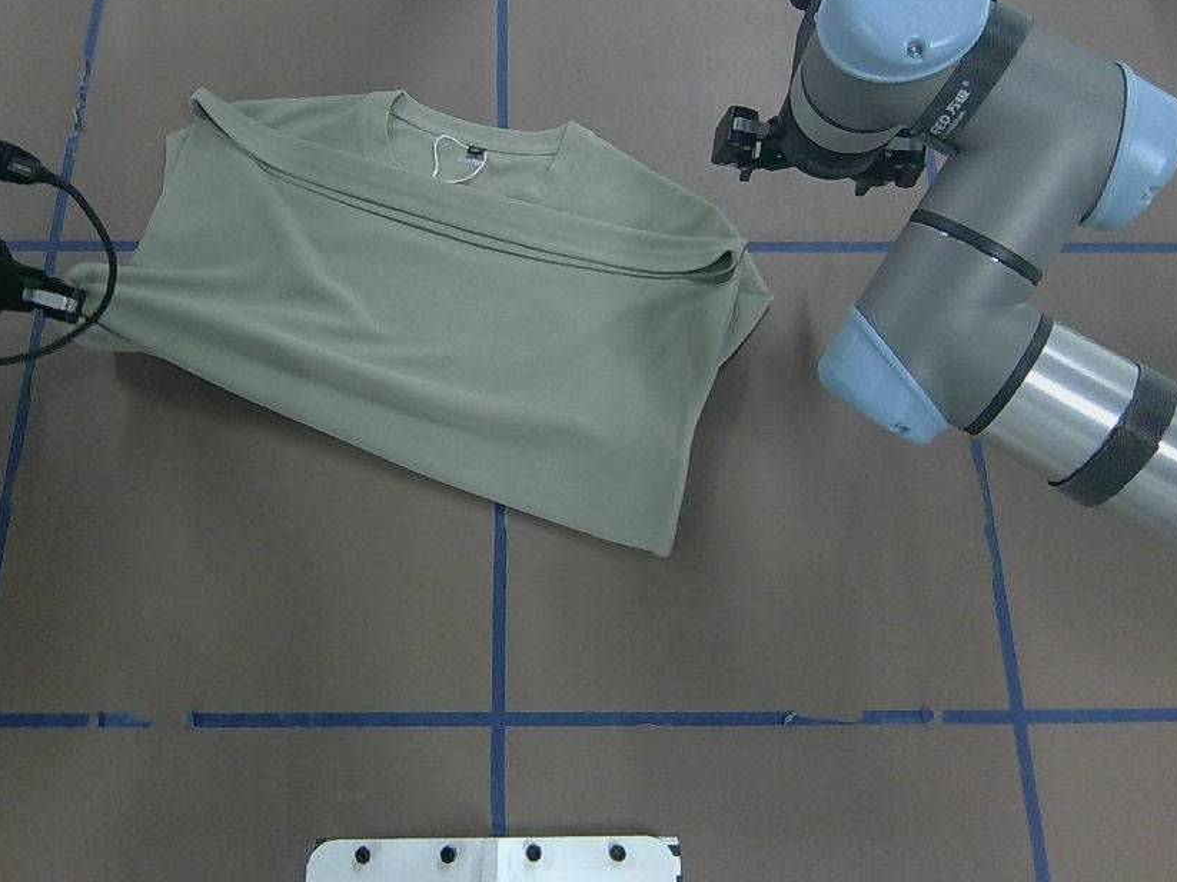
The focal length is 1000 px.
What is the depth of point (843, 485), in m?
0.83
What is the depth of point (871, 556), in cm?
80.2
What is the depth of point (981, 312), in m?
0.52
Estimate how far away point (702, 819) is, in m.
0.73
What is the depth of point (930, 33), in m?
0.49
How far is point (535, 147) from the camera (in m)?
0.93
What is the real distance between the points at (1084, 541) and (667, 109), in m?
0.52
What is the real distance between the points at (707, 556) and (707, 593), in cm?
2.9
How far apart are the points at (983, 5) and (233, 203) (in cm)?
63.9
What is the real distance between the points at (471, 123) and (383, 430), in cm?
30.9
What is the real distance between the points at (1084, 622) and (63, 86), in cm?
101.0
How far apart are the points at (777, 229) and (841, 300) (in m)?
0.09
